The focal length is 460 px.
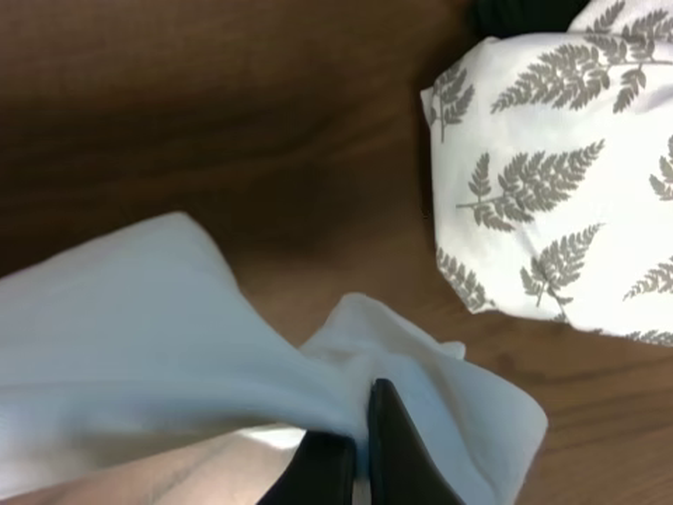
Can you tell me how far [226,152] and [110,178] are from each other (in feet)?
0.28

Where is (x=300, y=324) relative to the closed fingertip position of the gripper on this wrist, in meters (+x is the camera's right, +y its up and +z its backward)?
(-0.031, -0.020, -0.248)

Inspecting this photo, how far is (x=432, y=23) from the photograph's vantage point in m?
0.38

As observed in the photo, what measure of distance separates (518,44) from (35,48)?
1.150ft

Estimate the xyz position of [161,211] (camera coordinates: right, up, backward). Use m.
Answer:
(-0.129, 0.031, -0.345)

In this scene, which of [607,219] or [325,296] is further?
[325,296]

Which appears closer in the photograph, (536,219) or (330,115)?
(536,219)

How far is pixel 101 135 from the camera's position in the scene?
34.9 centimetres

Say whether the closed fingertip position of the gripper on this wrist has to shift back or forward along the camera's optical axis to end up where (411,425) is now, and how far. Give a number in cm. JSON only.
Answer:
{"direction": "back", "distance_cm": 2.2}

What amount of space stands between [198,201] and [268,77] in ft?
0.37

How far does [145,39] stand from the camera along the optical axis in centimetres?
35.9

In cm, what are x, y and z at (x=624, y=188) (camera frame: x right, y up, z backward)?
(18.8, 4.1, -28.4)

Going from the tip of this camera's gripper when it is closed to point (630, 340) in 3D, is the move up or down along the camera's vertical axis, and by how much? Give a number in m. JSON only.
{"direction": "down", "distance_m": 0.037}

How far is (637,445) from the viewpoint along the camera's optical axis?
348 millimetres

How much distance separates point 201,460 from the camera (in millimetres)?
328

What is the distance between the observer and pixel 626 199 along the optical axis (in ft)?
0.94

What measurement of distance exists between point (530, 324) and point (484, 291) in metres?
0.07

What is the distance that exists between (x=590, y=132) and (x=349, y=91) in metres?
0.18

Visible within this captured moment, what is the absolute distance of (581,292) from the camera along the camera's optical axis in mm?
308

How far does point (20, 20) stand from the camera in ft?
1.16

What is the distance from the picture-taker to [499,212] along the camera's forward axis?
0.30 metres

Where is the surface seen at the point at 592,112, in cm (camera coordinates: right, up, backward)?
(16.4, 8.9, -28.1)

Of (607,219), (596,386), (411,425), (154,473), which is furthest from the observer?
(596,386)

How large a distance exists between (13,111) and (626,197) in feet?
1.43

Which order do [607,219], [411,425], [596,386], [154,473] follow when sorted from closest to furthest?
[411,425] → [607,219] → [154,473] → [596,386]

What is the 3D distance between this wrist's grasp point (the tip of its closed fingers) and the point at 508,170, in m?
0.25

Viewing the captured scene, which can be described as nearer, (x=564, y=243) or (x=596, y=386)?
(x=564, y=243)
